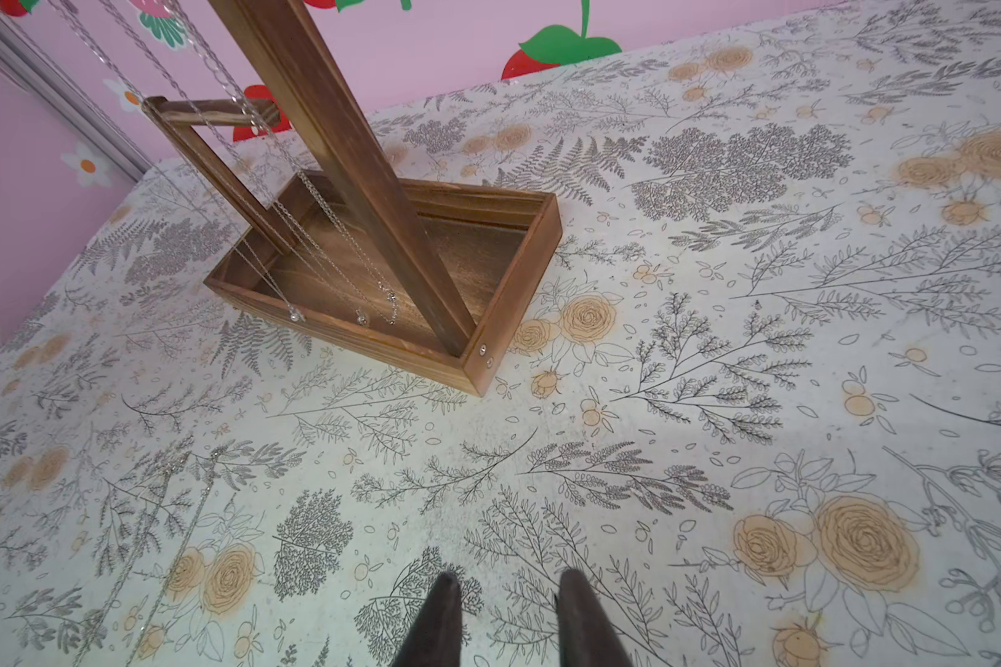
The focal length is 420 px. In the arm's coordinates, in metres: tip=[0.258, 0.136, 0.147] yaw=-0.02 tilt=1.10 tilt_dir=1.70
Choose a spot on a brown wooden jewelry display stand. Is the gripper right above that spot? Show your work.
Brown wooden jewelry display stand: at (462, 244)
Spot straight below the gripper: (585, 640)
Gap right in the picture: about -0.079 m
Gap up in the picture: about 0.276 m
Picture right, in the arm's axes = (cos(yaw), sin(yaw)) = (cos(-0.02), sin(-0.02)) = (1.000, -0.020)
Picture up, in the arm's axes = (-sin(yaw), cos(yaw)) = (0.020, 1.000)
Move = gap right * picture right + gap up * picture up = -0.079 * (1.000, -0.020) + 0.276 * (0.020, 1.000) = (-0.073, 0.278) m
Target = tip + move = (0.258, 0.136) + (-0.073, 0.278) = (0.185, 0.414) m
Distance to move = sqrt((-0.073)^2 + 0.278^2) = 0.287 m
Lined up (within 0.02 m)? 0.287 >= 0.02, so no
